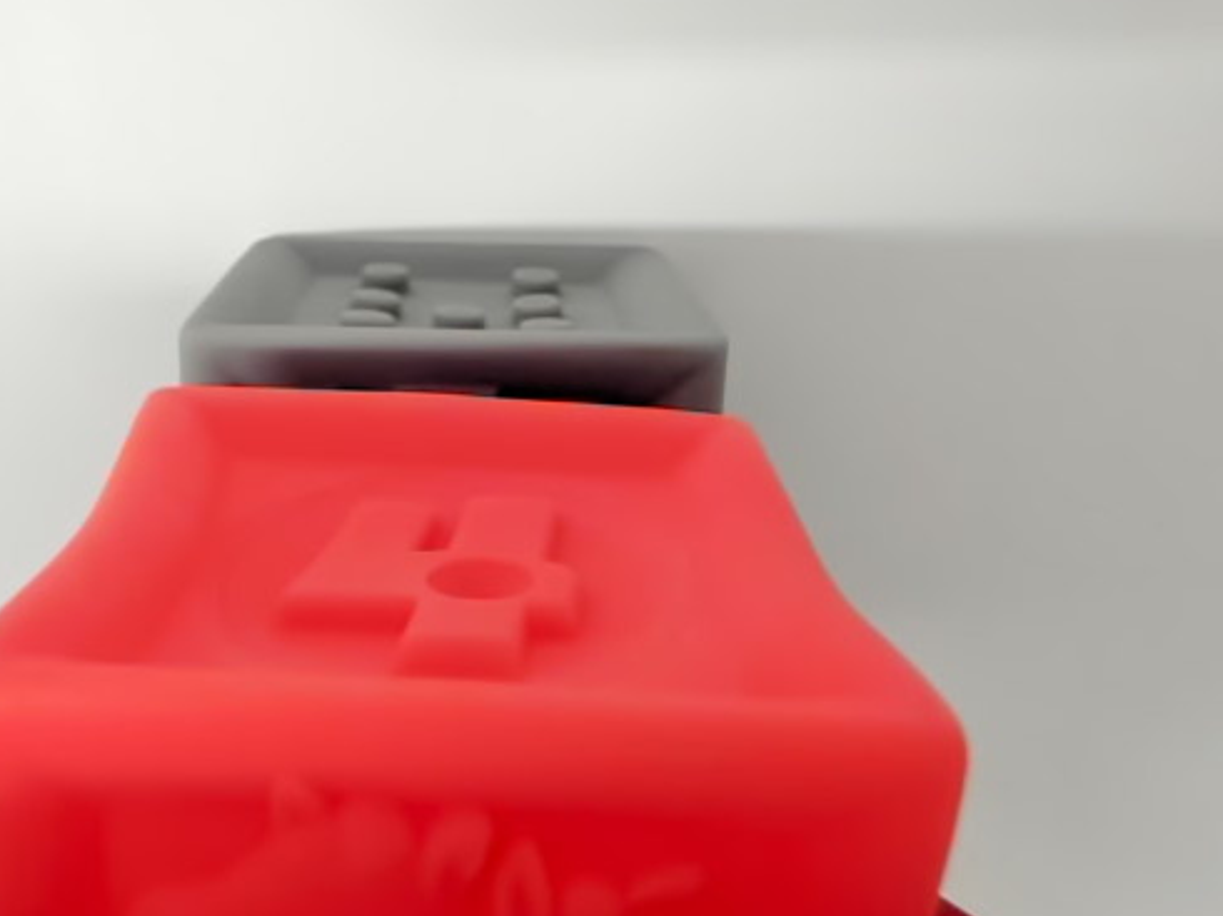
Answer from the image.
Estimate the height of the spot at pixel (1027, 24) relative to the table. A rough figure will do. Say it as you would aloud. Zero inches.
